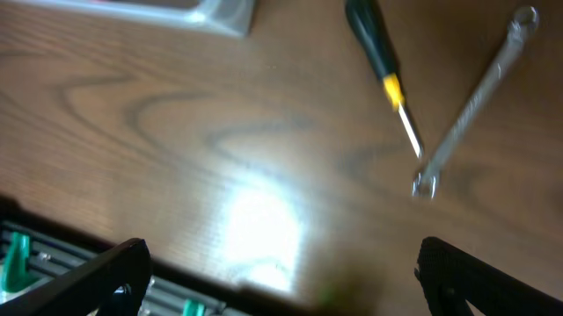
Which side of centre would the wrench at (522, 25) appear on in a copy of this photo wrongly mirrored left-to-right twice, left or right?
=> Right
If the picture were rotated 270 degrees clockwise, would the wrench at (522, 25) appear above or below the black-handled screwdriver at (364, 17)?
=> Above
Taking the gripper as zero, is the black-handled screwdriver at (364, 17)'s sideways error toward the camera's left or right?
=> Right
